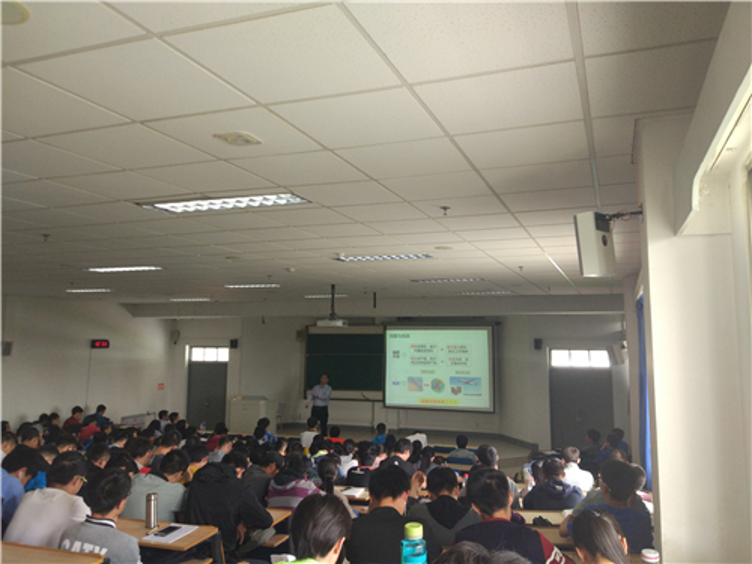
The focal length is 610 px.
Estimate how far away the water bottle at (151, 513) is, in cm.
350.0
